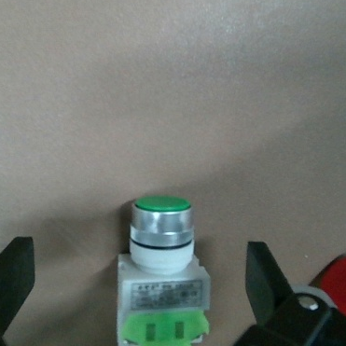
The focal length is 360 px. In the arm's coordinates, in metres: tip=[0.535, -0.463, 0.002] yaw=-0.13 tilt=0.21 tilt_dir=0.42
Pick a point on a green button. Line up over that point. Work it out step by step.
Green button: pixel (162, 272)
Spot straight below the gripper: (140, 262)
Error right in the image ≈ 0.007 m
Error up in the image ≈ 0.002 m
Image right, in the arm's axes = (cos(yaw), sin(yaw)) = (cos(-0.13), sin(-0.13)) = (0.992, -0.130)
Image up, in the arm's axes = (-sin(yaw), cos(yaw)) = (0.130, 0.992)
Move = error right × image right + error up × image up = 0.007 × (0.992, -0.130) + 0.002 × (0.130, 0.992) = (0.007, 0.001) m
New position = tip + move = (0.535, -0.463) + (0.007, 0.001) = (0.542, -0.462) m
Length of the move = √(0.007² + 0.001²) = 0.007 m
Lined up to begin with (within 0.02 m)? 0.007 < 0.02, so yes
